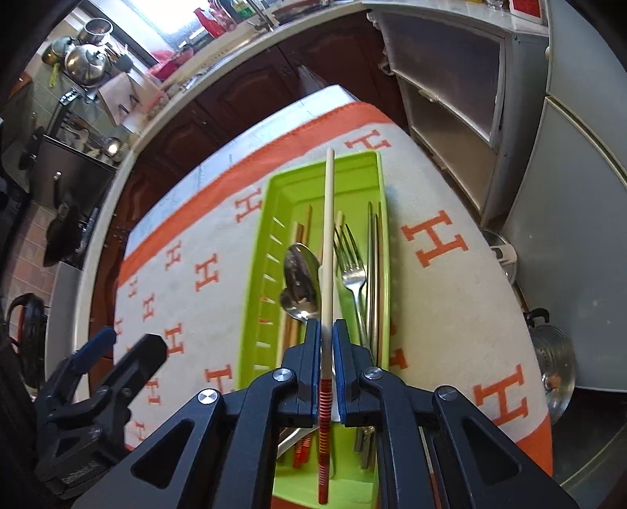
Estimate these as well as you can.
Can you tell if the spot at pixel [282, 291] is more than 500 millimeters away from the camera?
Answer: no
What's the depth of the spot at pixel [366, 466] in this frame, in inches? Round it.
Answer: 6 inches
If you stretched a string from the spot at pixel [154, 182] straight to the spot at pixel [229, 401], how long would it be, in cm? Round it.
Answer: 108 centimeters
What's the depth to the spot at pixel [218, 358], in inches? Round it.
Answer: 9 inches
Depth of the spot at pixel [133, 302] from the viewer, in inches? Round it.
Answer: 15 inches
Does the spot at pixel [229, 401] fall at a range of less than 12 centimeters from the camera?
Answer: yes
